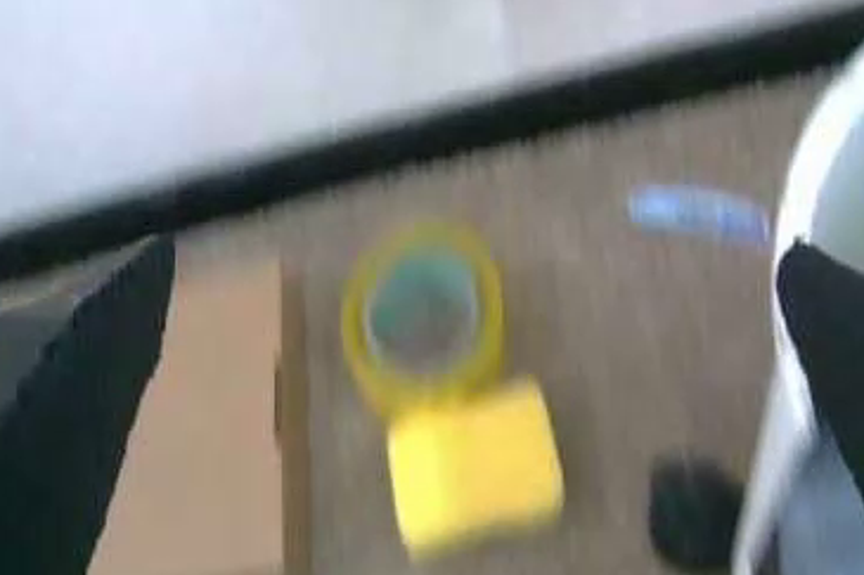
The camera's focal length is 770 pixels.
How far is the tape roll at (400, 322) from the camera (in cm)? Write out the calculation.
Actual size: about 11.8 cm
Opposite edges: (342, 338), (500, 296)
Apparent size = sqrt((500 - 342)^2 + (338 - 296)^2) = 163 px
Depth = focal length * actual size / apparent size = 770 * 11.8 / 163 = 55.7 cm
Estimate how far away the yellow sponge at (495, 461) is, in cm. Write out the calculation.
Actual size: about 11.2 cm
Opposite edges: (393, 491), (555, 445)
Apparent size = sqrt((555 - 393)^2 + (491 - 445)^2) = 168 px
Depth = focal length * actual size / apparent size = 770 * 11.2 / 168 = 51.3 cm
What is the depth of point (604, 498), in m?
0.53
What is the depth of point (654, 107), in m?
0.65
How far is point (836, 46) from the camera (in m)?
0.63
